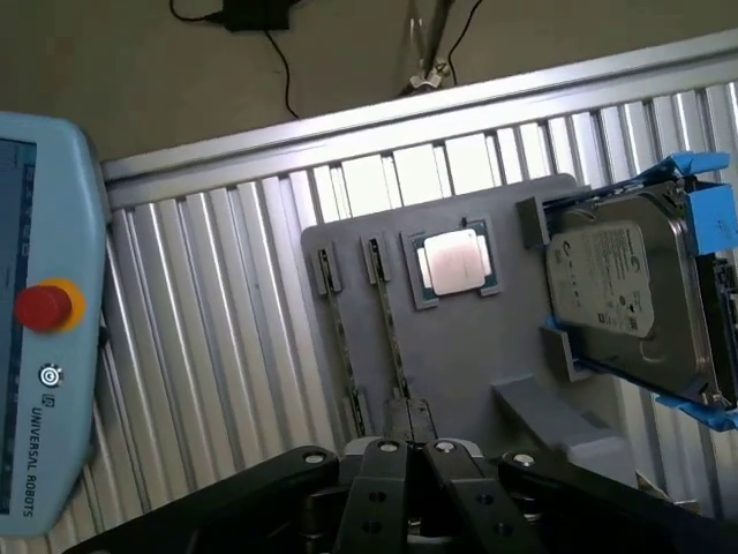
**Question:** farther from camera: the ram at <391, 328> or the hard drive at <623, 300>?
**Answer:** ram

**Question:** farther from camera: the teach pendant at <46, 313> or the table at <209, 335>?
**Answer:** table

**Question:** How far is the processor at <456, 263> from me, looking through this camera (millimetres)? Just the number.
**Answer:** 322

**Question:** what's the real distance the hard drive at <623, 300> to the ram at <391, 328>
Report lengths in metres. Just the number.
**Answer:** 0.154

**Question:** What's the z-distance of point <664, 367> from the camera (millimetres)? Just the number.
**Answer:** 217

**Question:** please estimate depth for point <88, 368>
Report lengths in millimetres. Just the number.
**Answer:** 310

